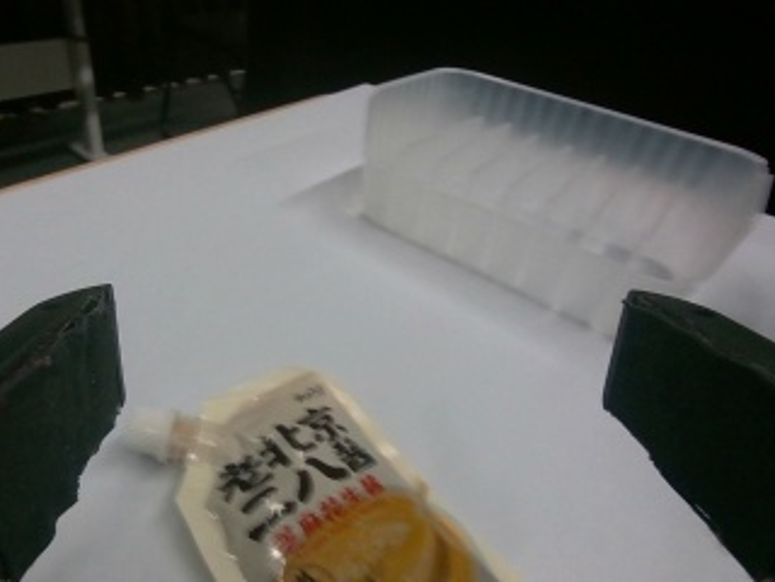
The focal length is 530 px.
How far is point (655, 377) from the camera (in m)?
0.08
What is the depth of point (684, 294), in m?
0.28
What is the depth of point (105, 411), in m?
0.08
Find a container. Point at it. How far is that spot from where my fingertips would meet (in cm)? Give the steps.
Where the fingertips would meet: at (359, 326), depth ~ 11.4 cm
Container: at (580, 200), depth ~ 31.8 cm
Forward = object depth - fingertip depth = 31.8 - 11.4 = 20.4 cm
Right of the fingertips ~ 15.1 cm
Down from the fingertips ~ -6.3 cm
Total distance = sqrt(forward**2 + right**2 + down**2) = sqrt(20.4**2 + 15.1**2 + (-6.3)**2) = 26.2 cm
